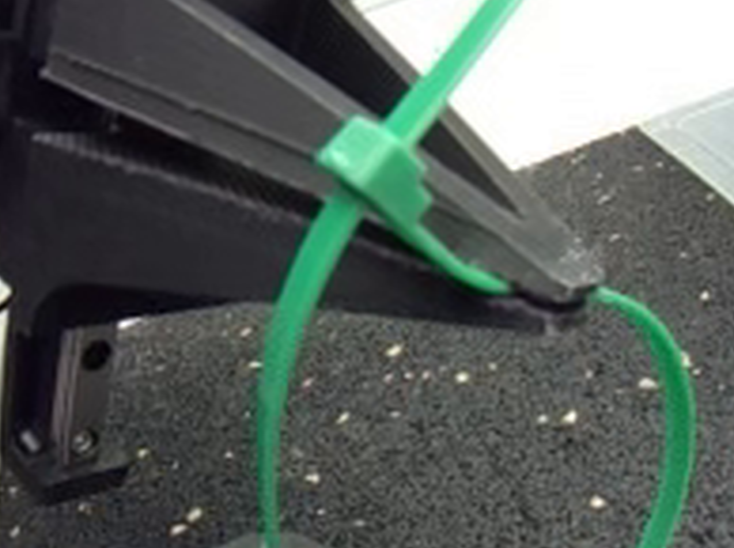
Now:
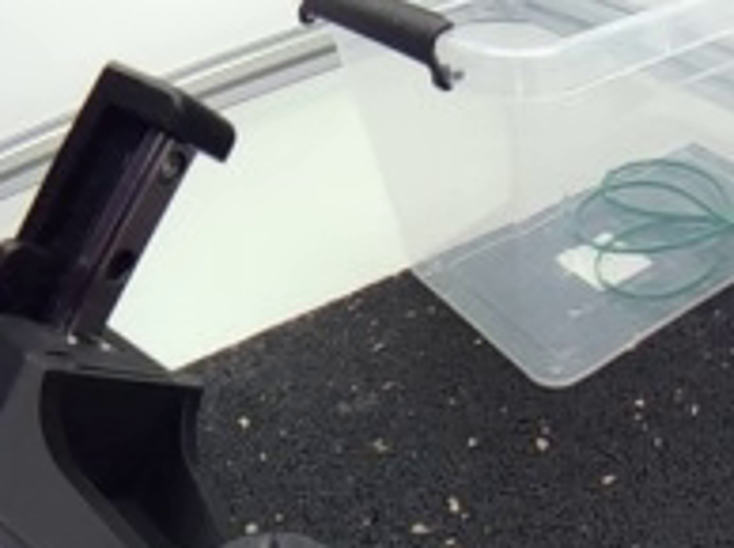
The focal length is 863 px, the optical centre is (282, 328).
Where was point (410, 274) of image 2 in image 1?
[637, 130]
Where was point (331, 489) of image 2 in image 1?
[550, 339]
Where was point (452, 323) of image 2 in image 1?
[682, 178]
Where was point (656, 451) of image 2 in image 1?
out of view
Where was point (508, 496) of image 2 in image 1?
out of view
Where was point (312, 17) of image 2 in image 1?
out of view
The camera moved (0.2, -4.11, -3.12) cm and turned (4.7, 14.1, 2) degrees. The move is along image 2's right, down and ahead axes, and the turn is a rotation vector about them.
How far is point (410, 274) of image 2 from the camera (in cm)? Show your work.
Match in image 1: (637, 130)
Lens distortion: too large to triangulate
Depth ≈ 48.6 cm
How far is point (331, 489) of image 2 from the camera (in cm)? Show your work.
Match in image 1: (550, 339)
Lens distortion: too large to triangulate
Depth ≈ 37.6 cm
